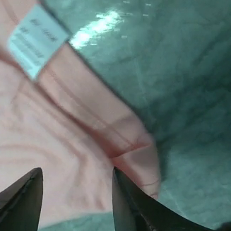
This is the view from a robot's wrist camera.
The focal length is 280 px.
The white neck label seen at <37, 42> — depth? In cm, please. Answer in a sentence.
From the lens, the white neck label seen at <37, 42> is about 15.7 centimeters away.
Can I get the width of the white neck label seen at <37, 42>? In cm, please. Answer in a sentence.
From the image, the width of the white neck label seen at <37, 42> is estimated at 3.3 centimeters.
